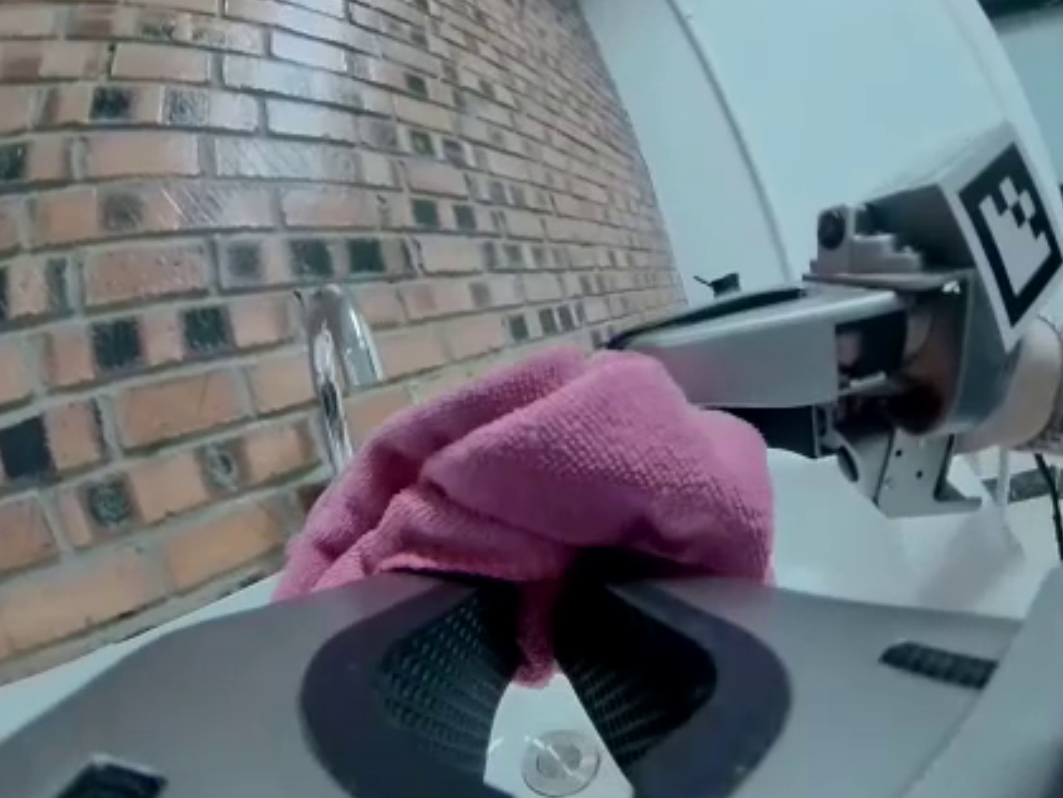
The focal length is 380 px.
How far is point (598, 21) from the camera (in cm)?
140.8
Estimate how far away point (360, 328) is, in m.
0.205
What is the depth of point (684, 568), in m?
0.081
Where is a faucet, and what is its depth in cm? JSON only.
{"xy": [340, 345], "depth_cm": 20.0}
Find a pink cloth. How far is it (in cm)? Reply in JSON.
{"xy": [565, 452], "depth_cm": 8.1}
